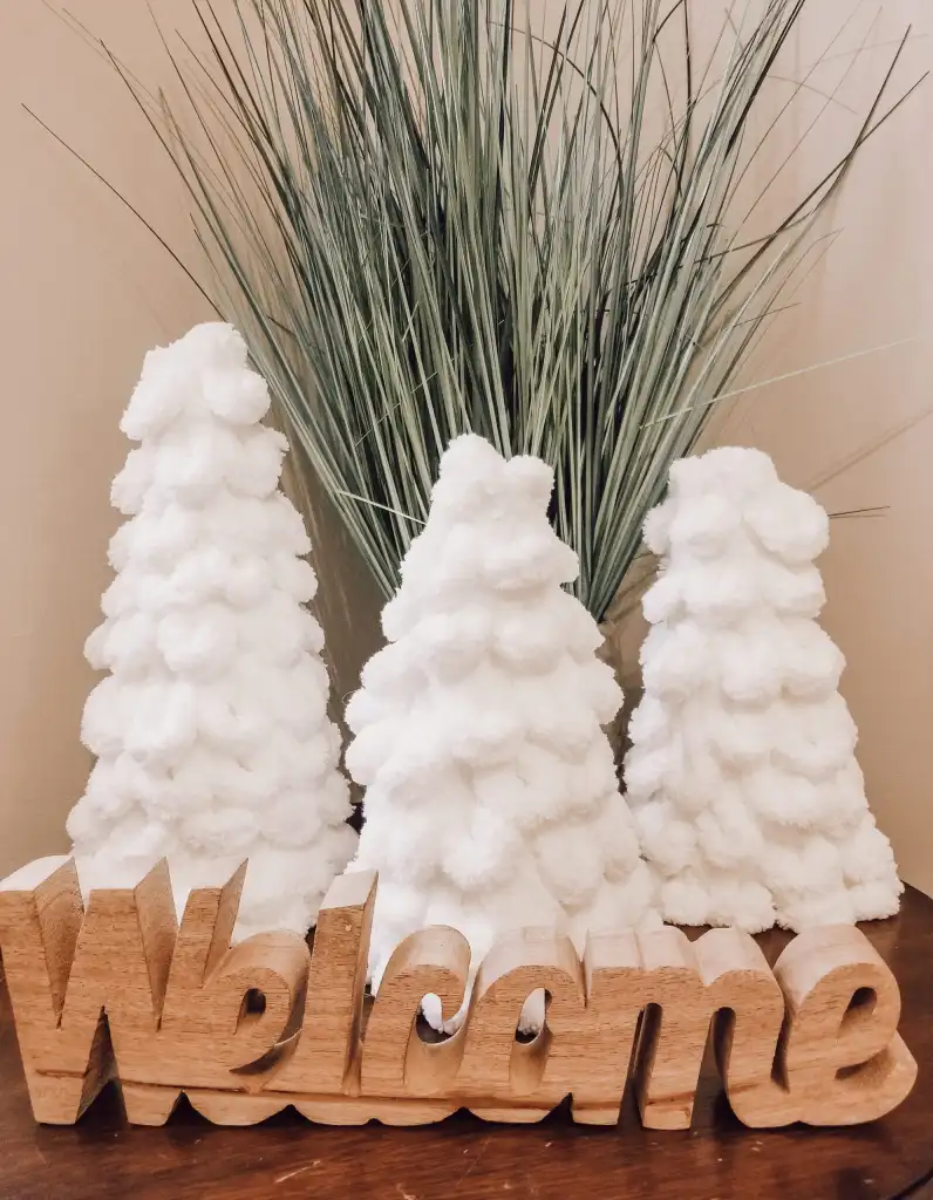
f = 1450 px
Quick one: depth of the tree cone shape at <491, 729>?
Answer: 23.6 inches
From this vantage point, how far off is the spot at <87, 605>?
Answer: 30.1 inches
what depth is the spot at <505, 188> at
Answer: 27.6 inches
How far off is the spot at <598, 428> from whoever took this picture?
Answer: 28.4 inches
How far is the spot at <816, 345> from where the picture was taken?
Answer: 30.8 inches
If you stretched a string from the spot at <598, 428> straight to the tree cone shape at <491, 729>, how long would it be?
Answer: 7.6 inches
